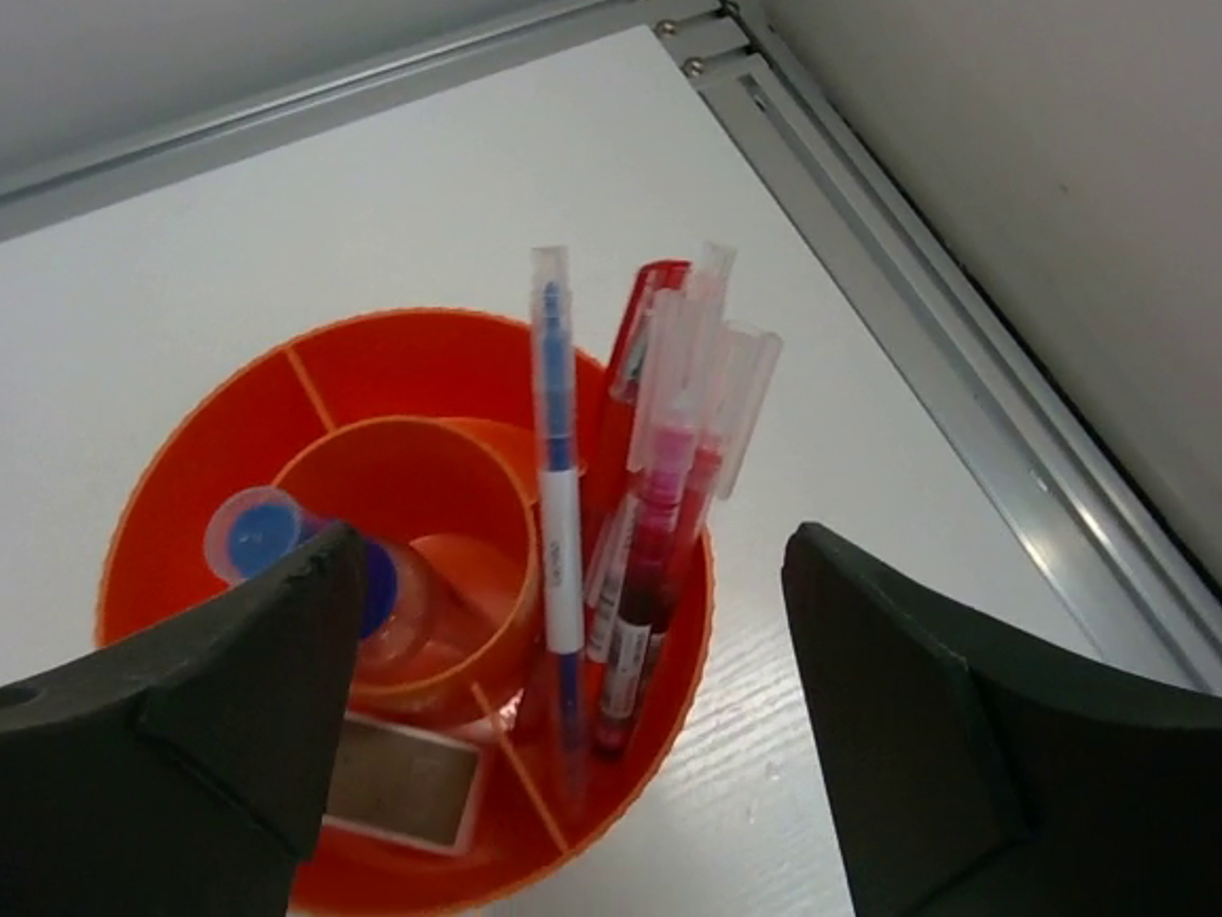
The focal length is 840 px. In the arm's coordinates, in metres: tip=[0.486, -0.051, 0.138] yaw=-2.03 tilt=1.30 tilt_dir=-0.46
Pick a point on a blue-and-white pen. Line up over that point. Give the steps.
Blue-and-white pen: at (560, 515)
Where the gripper would land: (574, 621)
Gap right in the image ≈ -0.003 m
Gap up in the image ≈ 0.021 m
Image right, in the arm's axes = (cos(yaw), sin(yaw)) = (cos(-2.03), sin(-2.03)) = (-0.443, -0.896)
Image up, in the arm's axes = (-sin(yaw), cos(yaw)) = (0.896, -0.443)
Move = gap right × image right + gap up × image up = -0.003 × (-0.443, -0.896) + 0.021 × (0.896, -0.443) = (0.020, -0.007) m
Target = tip + move = (0.486, -0.051) + (0.020, -0.007) = (0.506, -0.058) m
Distance to move = √(0.020² + (-0.007)²) = 0.021 m
Lined up before the move (within 0.02 m)? 0.021 ≥ 0.02, so no
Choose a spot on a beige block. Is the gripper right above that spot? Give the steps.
Beige block: at (399, 780)
Where the gripper would land: (574, 621)
Gap right in the image ≈ -0.045 m
Gap up in the image ≈ -0.036 m
Image right, in the arm's axes = (cos(yaw), sin(yaw)) = (cos(-2.03), sin(-2.03)) = (-0.443, -0.896)
Image up, in the arm's axes = (-sin(yaw), cos(yaw)) = (0.896, -0.443)
Move = gap right × image right + gap up × image up = -0.045 × (-0.443, -0.896) + (-0.036) × (0.896, -0.443) = (-0.012, 0.056) m
Target = tip + move = (0.486, -0.051) + (-0.012, 0.056) = (0.474, 0.005) m
Distance to move = √((-0.012)² + 0.056²) = 0.057 m
Lined up (within 0.02 m)? 0.057 ≥ 0.02, so no
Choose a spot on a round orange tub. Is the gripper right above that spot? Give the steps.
Round orange tub: at (217, 456)
Where the gripper would land: (574, 621)
Gap right in the image ≈ -0.096 m
Gap up in the image ≈ 0.044 m
Image right, in the arm's axes = (cos(yaw), sin(yaw)) = (cos(-2.03), sin(-2.03)) = (-0.443, -0.896)
Image up, in the arm's axes = (-sin(yaw), cos(yaw)) = (0.896, -0.443)
Move = gap right × image right + gap up × image up = -0.096 × (-0.443, -0.896) + 0.044 × (0.896, -0.443) = (0.082, 0.067) m
Target = tip + move = (0.486, -0.051) + (0.082, 0.067) = (0.568, 0.016) m
Distance to move = √(0.082² + 0.067²) = 0.106 m
Lined up (within 0.02 m)? 0.106 ≥ 0.02, so no
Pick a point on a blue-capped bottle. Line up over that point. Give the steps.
Blue-capped bottle: at (272, 536)
Where the gripper would land: (574, 621)
Gap right in the image ≈ -0.058 m
Gap up in the image ≈ 0.005 m
Image right, in the arm's axes = (cos(yaw), sin(yaw)) = (cos(-2.03), sin(-2.03)) = (-0.443, -0.896)
Image up, in the arm's axes = (-sin(yaw), cos(yaw)) = (0.896, -0.443)
Move = gap right × image right + gap up × image up = -0.058 × (-0.443, -0.896) + 0.005 × (0.896, -0.443) = (0.030, 0.050) m
Target = tip + move = (0.486, -0.051) + (0.030, 0.050) = (0.516, -0.001) m
Distance to move = √(0.030² + 0.050²) = 0.058 m
Lined up before the move (within 0.02 m)? 0.058 ≥ 0.02, so no
